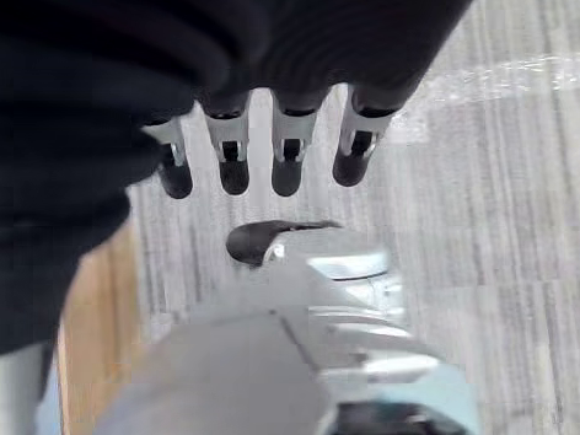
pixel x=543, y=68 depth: 0.585 m
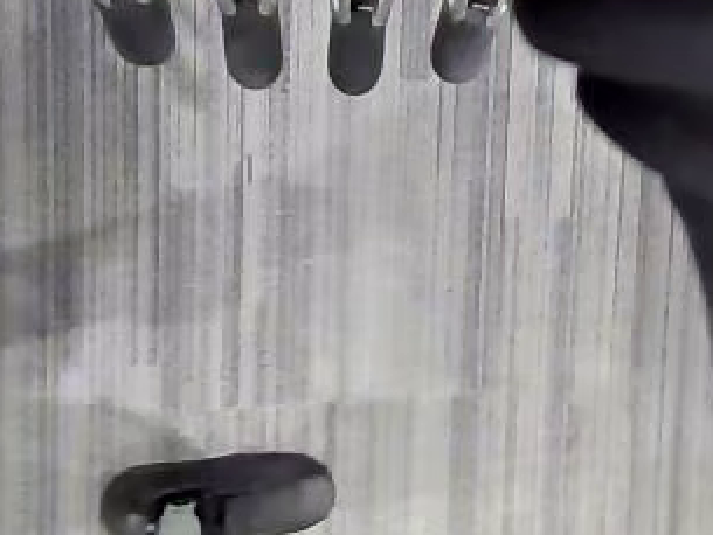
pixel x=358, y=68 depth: 0.193 m
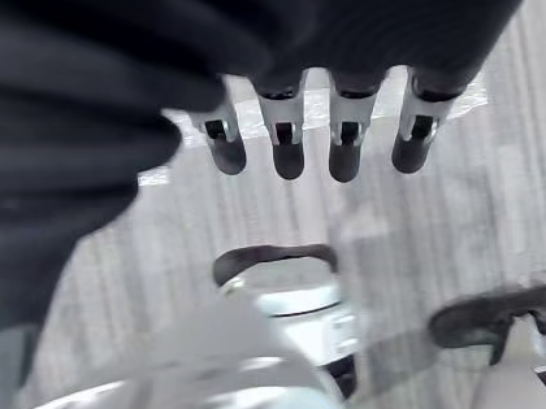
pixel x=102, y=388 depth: 0.179 m
